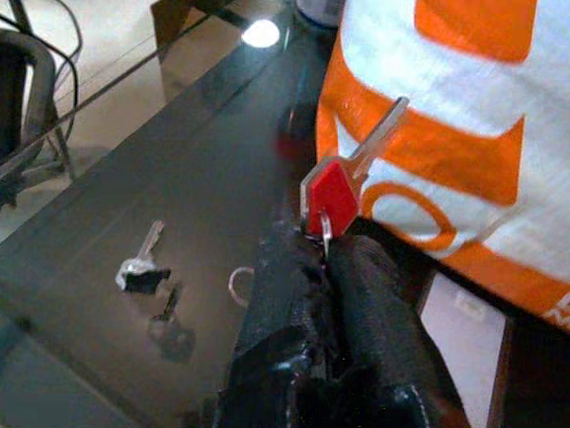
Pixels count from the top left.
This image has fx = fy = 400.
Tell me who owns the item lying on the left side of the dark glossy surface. The photo can't show who owns it.
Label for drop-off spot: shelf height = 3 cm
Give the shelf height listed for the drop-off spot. 3 cm
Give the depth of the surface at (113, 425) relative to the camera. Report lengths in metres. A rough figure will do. Depth: 0.20 m.
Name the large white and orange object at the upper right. A printed bag.
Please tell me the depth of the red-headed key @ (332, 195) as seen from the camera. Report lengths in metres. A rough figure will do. 0.09 m or so.
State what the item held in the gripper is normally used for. It is normally used to open and close a lock.
